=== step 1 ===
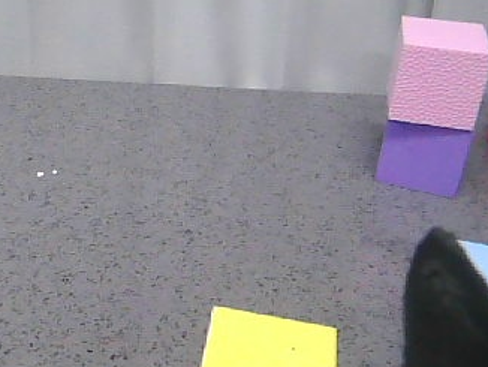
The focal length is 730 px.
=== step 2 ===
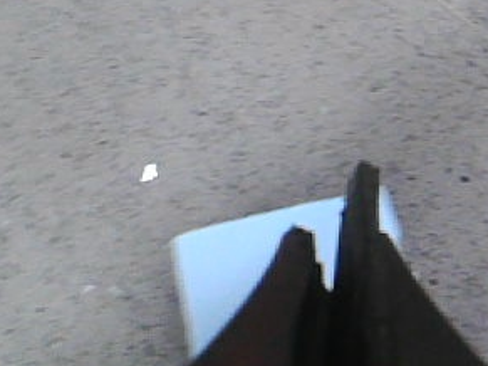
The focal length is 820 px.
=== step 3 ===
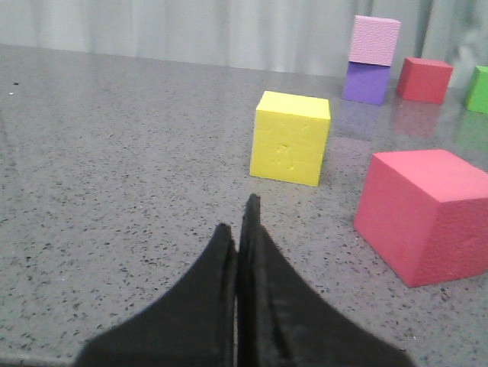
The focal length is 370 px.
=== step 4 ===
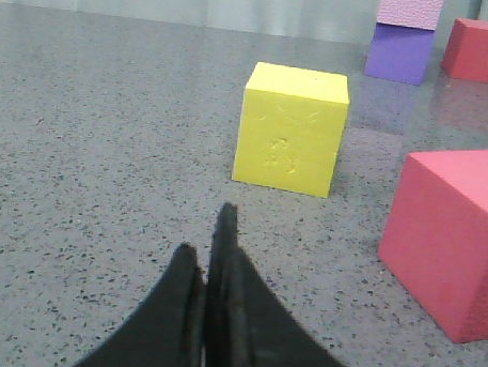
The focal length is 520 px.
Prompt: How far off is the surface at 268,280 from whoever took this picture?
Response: That's 24.7 centimeters.

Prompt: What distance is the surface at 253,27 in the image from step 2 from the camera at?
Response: 38.4 centimeters, roughly.

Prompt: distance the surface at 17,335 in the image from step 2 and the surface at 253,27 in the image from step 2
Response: Around 16.5 centimeters.

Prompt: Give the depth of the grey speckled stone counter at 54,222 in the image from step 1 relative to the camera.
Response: Around 51.4 centimeters.

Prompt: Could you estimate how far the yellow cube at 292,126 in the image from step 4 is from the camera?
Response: The yellow cube at 292,126 in the image from step 4 sits about 30.7 centimeters away.

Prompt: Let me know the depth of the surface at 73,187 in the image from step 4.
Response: It's about 29.7 centimeters away.

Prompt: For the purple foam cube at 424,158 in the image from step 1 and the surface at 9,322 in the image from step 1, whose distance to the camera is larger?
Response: The purple foam cube at 424,158 in the image from step 1 is the farther one.

